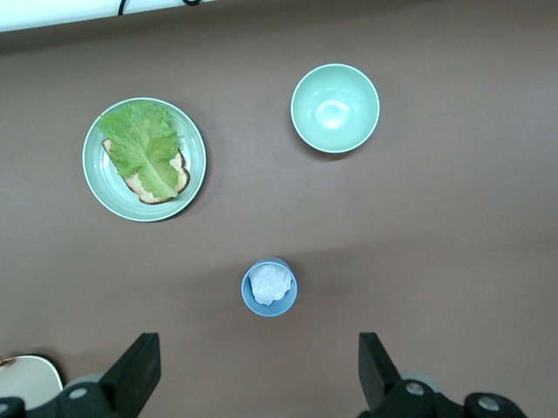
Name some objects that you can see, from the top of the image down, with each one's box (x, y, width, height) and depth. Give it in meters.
- mint green bowl: [290, 64, 90, 89], 0.557 m
- mint green plate: [82, 98, 125, 124], 0.555 m
- green lettuce leaf: [99, 101, 80, 97], 0.534 m
- bread slice: [101, 138, 89, 67], 0.549 m
- blue cup: [241, 257, 56, 60], 0.502 m
- white crumpled paper: [249, 265, 43, 41], 0.529 m

